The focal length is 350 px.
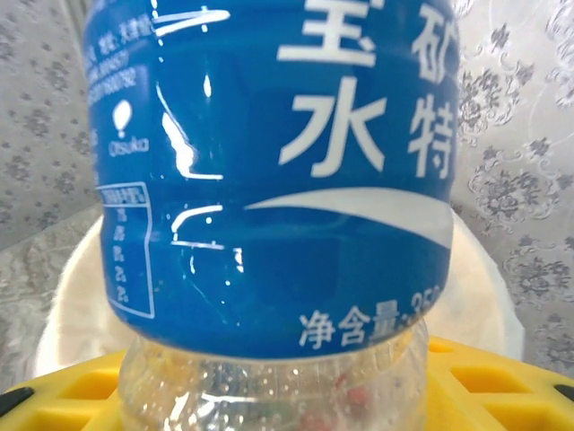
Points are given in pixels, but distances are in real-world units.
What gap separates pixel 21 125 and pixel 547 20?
708 mm

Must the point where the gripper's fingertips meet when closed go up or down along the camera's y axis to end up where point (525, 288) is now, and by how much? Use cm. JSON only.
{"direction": "down", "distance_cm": 3.4}

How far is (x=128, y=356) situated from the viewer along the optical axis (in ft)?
0.226

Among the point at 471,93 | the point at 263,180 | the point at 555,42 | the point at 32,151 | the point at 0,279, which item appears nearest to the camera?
the point at 263,180

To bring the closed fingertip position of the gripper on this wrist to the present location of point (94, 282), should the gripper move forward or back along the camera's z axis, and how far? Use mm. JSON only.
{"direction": "forward", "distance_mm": 131}

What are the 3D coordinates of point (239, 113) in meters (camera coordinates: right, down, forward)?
(-0.007, -0.014, 0.049)

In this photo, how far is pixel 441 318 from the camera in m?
0.258

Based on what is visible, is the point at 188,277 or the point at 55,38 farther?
the point at 55,38

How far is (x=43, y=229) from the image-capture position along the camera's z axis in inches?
24.79

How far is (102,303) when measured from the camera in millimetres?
231

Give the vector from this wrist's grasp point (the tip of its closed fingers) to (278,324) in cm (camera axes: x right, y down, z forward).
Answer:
(-0.2, -2.0, -4.3)

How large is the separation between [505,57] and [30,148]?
27.71 inches

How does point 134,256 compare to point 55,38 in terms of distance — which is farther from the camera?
point 55,38

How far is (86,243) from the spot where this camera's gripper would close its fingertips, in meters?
0.185

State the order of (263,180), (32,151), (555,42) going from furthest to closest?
(32,151), (555,42), (263,180)

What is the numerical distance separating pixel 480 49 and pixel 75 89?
64.2 centimetres

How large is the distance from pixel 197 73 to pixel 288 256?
2.9 cm

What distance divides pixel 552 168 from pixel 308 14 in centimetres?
29.5

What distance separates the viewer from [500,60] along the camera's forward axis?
0.253 metres

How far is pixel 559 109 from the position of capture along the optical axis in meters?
0.246

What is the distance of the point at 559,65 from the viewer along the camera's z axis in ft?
0.768

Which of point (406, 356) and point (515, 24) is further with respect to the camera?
point (515, 24)

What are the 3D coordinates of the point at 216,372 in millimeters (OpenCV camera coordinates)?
(-11, 24, 53)

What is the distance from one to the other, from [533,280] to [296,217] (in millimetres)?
356

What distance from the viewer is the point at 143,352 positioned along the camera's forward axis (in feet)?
0.211

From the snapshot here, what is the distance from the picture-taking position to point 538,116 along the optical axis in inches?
10.05

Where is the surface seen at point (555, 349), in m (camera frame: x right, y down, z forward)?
(0.264, 0.132, 0.343)
